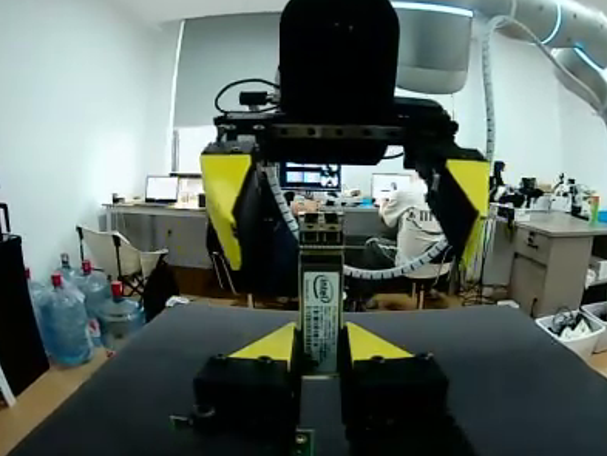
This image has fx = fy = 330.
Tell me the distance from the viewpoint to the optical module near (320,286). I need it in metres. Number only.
0.12
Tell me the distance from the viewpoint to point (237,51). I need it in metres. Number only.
2.77
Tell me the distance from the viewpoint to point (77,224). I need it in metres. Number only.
2.01
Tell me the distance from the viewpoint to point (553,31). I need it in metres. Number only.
0.25
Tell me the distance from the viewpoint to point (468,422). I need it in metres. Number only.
0.27
